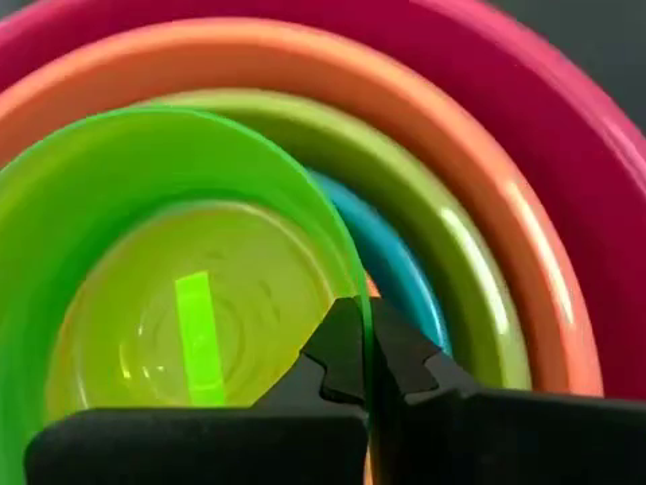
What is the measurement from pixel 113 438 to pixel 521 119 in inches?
5.84

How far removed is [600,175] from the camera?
0.438ft

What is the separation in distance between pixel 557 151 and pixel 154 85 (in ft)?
0.473

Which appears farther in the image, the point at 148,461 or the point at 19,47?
the point at 19,47

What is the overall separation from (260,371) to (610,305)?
108mm

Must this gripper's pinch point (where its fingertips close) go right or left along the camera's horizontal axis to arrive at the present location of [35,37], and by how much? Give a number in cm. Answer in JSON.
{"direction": "left", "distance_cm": 11.1}

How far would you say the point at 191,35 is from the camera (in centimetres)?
15.5

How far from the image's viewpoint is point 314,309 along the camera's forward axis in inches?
5.42

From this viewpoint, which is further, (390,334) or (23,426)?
(23,426)

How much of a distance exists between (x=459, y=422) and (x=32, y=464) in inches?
1.65

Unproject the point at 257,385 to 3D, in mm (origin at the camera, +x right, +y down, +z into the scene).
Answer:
(-20, 44, 134)

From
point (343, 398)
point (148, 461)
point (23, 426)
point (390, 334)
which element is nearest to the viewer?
point (148, 461)

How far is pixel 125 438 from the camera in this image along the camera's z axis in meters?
0.034

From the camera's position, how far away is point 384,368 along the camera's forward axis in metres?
0.074

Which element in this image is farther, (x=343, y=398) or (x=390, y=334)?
(x=390, y=334)

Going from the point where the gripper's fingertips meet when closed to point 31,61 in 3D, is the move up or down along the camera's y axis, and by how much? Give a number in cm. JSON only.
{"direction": "up", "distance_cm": 8.7}

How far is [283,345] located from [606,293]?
0.328ft

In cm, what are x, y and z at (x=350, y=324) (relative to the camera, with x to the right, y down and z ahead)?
(0.5, 1.6, 8.8)

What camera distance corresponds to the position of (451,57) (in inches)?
5.92

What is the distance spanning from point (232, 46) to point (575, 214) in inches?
5.10

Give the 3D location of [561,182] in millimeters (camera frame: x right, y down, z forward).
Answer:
(75, -19, 141)

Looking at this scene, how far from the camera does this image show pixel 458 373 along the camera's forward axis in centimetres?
6.8

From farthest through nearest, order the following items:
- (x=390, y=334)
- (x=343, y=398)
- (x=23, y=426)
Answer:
(x=23, y=426) → (x=390, y=334) → (x=343, y=398)

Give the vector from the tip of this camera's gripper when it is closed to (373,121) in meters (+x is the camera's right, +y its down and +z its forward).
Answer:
(0.012, -0.062, 0.047)

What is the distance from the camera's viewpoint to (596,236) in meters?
0.136

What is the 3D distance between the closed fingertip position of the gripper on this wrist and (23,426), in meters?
0.106

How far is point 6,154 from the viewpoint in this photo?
0.150 meters
